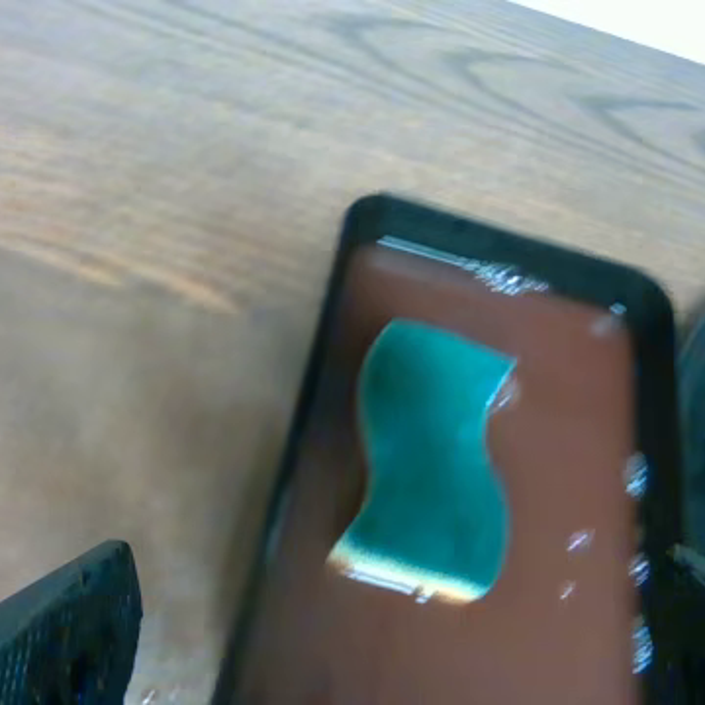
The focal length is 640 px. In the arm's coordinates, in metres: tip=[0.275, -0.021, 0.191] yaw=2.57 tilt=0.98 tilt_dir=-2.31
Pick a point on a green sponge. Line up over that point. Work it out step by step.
Green sponge: at (420, 547)
Spot straight below the gripper: (280, 652)
Error right in the picture ≈ 0.051 m
Error up in the picture ≈ 0.040 m
Picture right, in the arm's axes = (cos(yaw), sin(yaw)) = (cos(2.57), sin(2.57)) = (-0.841, 0.541)
Picture up, in the arm's axes = (-sin(yaw), cos(yaw)) = (-0.541, -0.841)
Move = error right × picture right + error up × picture up = 0.051 × (-0.841, 0.541) + 0.040 × (-0.541, -0.841) = (-0.065, -0.006) m
Goal = tip + move = (0.275, -0.021) + (-0.065, -0.006) = (0.210, -0.027) m
Distance to move = √((-0.065)² + (-0.006)²) = 0.065 m
Already lined up (within 0.02 m)? 0.065 ≥ 0.02, so no
